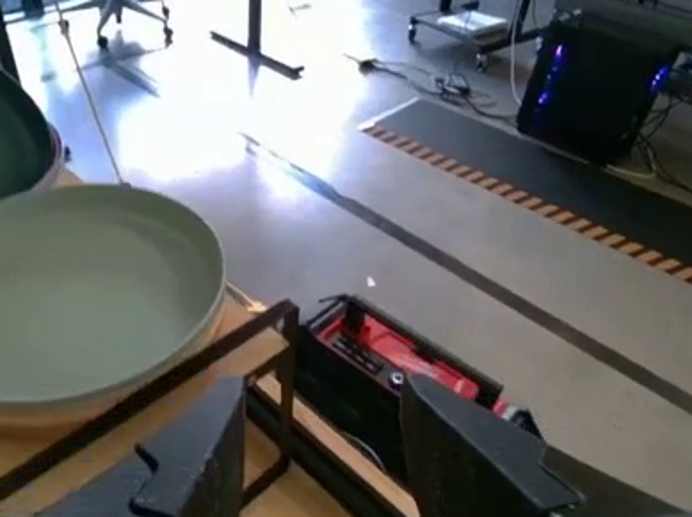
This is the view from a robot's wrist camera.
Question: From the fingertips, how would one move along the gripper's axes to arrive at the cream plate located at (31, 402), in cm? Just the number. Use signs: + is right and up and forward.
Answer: (-12.3, -8.3, +13.8)

